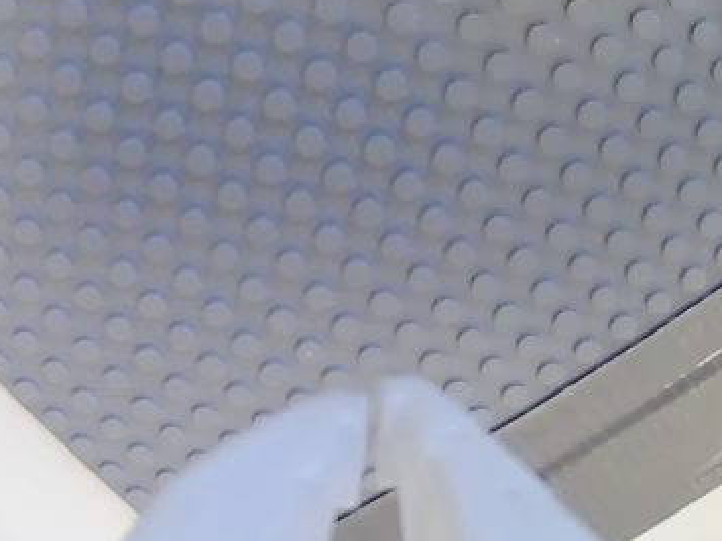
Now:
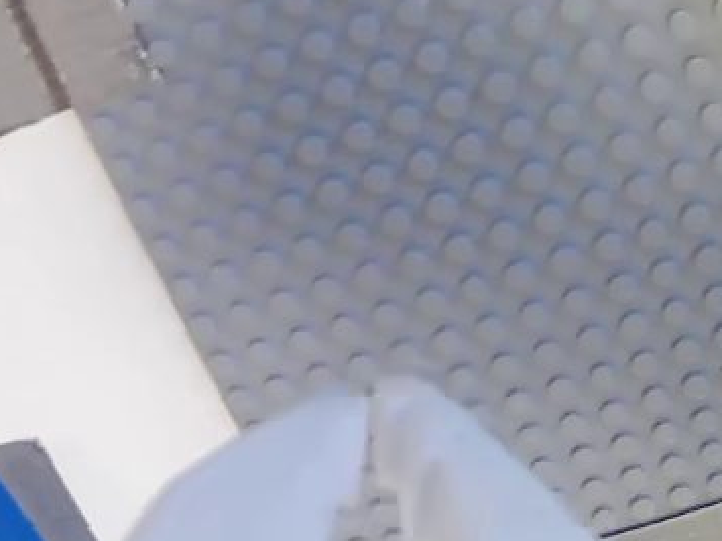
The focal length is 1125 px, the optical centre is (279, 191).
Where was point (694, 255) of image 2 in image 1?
[430, 157]
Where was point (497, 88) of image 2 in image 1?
[175, 58]
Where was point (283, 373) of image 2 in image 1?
[83, 382]
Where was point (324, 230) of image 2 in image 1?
[67, 240]
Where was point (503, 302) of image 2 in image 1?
[258, 258]
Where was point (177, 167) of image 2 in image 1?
out of view
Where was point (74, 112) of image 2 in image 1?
out of view
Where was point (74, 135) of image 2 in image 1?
out of view
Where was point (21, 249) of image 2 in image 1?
out of view
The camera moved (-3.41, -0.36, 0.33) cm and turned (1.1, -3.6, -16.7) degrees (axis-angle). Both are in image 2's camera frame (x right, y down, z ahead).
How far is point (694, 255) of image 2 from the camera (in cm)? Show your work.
Match in image 1: (430, 157)
Lens distortion: too large to triangulate
Depth ≈ 17.9 cm
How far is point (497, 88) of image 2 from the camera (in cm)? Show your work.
Match in image 1: (175, 58)
Lens distortion: small
Corrected for the turn = (175, 58) rotated by (-1.1, 3.6, 16.7) degrees = (284, 66)
Shift in x = 284 − 497 = -213 px
Pixels from centre = 284 − 279 = 5 px
Depth = (focal length × move right − pixels from centre × move ahead) ÷ shift = (1125 × (-3.41) − 5 × 0.33) ÷ (-213) = (-3836.25 − 1.65) ÷ (-213) = -3837.9 ÷ (-213) = 18.0 cm
